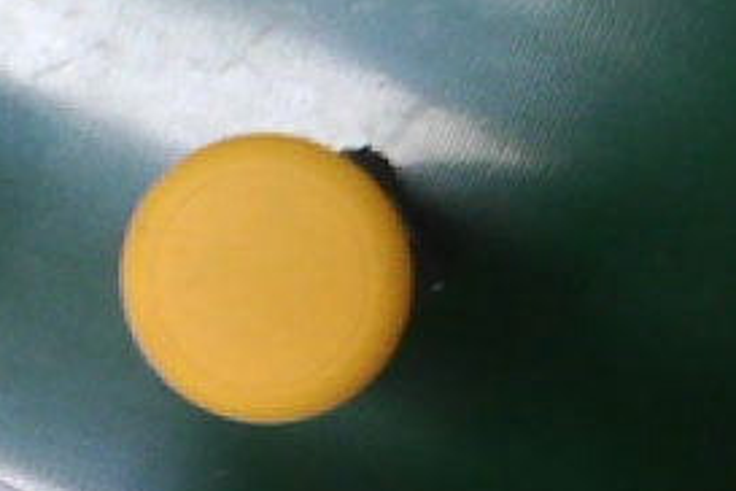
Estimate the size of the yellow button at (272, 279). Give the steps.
True span ≈ 3.2 cm
Edge pixels: (122, 279), (413, 279)
Apparent span = 413 - 122 = 291 px
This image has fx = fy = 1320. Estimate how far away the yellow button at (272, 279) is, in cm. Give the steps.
Depth = focal length * true span / apparent span = 1320 * 3.2 / 291 = 14.5 cm
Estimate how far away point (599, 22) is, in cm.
23.4
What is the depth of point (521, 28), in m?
0.236
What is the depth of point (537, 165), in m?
0.236
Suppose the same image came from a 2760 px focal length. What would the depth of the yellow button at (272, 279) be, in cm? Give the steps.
Depth = focal length * true span / apparent span = 2760 * 3.2 / 291 = 30.4 cm
